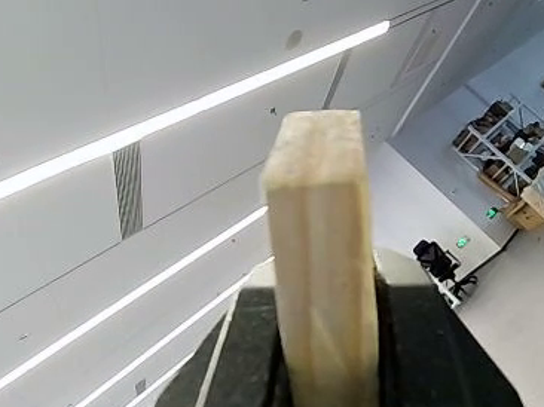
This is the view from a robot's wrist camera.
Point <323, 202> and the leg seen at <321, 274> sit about 1.0 centimeters from each other.
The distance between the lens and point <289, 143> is 6.9 centimeters.
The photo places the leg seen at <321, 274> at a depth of 6.2 centimeters.
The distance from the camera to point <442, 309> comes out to 7.0 centimeters.
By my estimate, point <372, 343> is 6.4 centimeters from the camera.
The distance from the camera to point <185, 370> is 6.7 centimeters.
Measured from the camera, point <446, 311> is 7.0 centimeters away.
